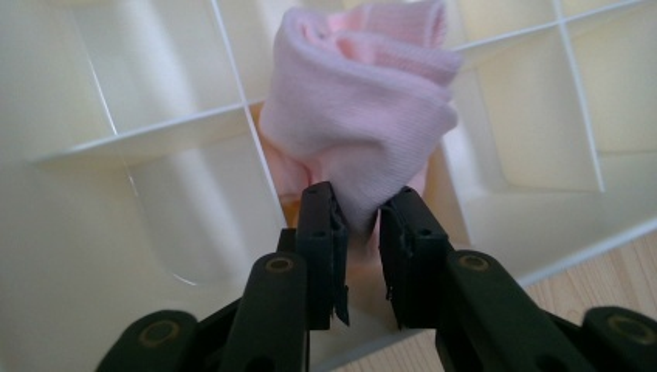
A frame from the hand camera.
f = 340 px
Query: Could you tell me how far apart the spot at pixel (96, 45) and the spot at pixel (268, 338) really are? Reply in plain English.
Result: About 13.8 centimeters, straight-line.
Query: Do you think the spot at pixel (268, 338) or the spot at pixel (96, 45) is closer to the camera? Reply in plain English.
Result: the spot at pixel (268, 338)
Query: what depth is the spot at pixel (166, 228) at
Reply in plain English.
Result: Maybe 13.6 centimeters.
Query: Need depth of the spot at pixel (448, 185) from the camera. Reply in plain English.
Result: It's roughly 15.3 centimeters from the lens.
